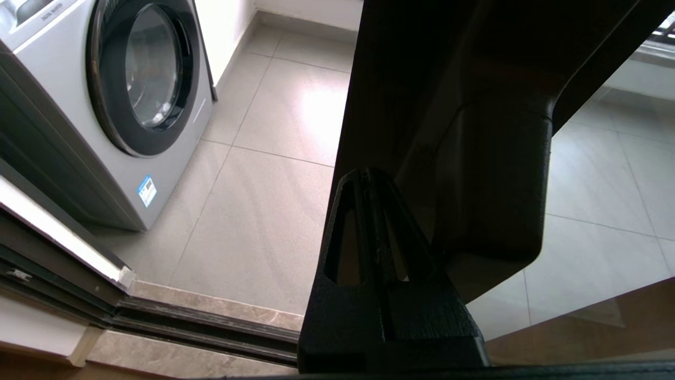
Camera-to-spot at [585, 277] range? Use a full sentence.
The camera is separated from the spot at [585, 277] by 1.413 metres.
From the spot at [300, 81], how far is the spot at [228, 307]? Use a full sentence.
The spot at [228, 307] lies at a distance from the spot at [300, 81] of about 1.172 metres.
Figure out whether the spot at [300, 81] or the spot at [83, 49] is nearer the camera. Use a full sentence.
Measured from the camera, the closer of the spot at [83, 49] and the spot at [300, 81] is the spot at [83, 49].
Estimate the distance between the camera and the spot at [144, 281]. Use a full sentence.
The camera sees the spot at [144, 281] at a depth of 1.180 metres.
